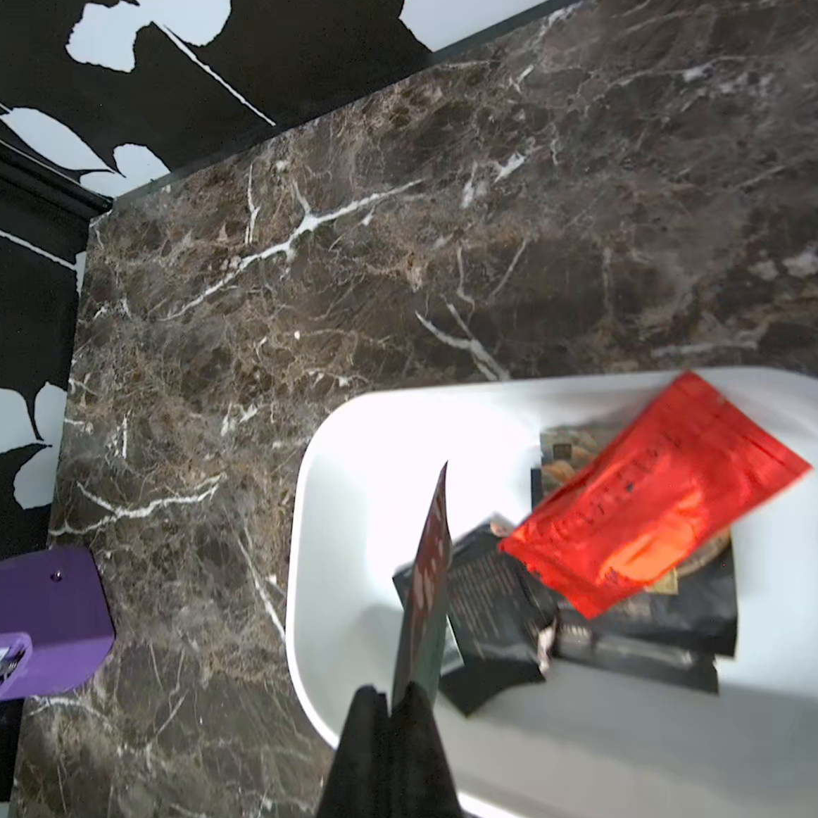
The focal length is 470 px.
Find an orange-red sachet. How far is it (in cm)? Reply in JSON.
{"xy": [692, 464], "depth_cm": 17.2}
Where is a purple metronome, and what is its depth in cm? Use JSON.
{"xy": [6, 628], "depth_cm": 38.4}
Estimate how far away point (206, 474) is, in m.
0.397
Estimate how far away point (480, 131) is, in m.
0.300
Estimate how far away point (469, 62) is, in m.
0.310
